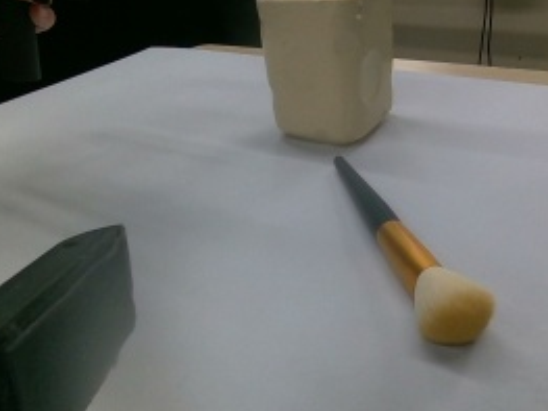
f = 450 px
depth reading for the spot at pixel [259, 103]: 45.5 centimetres
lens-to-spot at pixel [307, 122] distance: 35.0 centimetres
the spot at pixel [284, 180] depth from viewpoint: 32.3 centimetres
